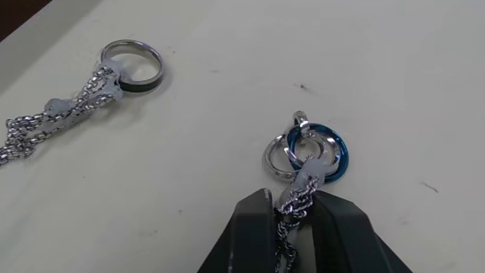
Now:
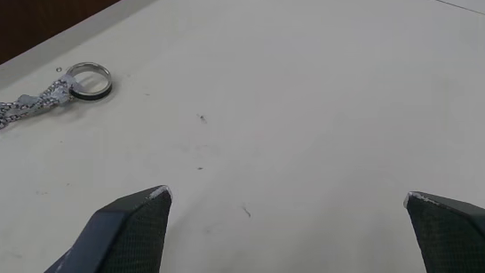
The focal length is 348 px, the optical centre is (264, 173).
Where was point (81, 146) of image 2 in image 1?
[167, 154]
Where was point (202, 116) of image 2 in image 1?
[302, 86]
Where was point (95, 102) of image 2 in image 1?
[147, 94]
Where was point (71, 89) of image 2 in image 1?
[119, 79]
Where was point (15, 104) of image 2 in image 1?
[47, 115]
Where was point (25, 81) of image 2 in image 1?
[23, 83]
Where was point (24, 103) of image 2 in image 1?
[58, 111]
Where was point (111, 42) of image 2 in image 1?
[119, 14]
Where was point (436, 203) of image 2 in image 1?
on the gripper
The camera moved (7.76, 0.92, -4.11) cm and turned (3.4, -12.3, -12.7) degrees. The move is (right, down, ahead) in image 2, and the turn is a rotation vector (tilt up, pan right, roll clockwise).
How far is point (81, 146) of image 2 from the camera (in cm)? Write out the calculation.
Same point in image 1: (167, 154)
Lens distortion: small
With the camera's turn undone = (167, 154) rotated by (-3.4, 12.3, 12.7) degrees = (248, 163)
Disparity in x = 248 - 81 = 167 px
Pixels from centre = 248 - 264 = -16 px
Depth = (focal length * move right - pixels from centre * move ahead) / disparity = (348 * 7.76 - (-16) * (-4.11)) / 167 = (2700.48 - 65.76) / 167 = 2634.72 / 167 = 15.8 cm
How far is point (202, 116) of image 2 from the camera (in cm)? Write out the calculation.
Same point in image 1: (302, 86)
Lens distortion: small
With the camera's turn undone = (302, 86) rotated by (-3.4, 12.3, 12.7) degrees = (396, 123)
Disparity in x = 396 - 202 = 194 px
Pixels from centre = 396 - 264 = 132 px
Depth = (focal length * move right - pixels from centre * move ahead) / disparity = (348 * 7.76 - 132 * (-4.11)) / 194 = (2700.48 - (-542.52)) / 194 = 3243 / 194 = 16.7 cm
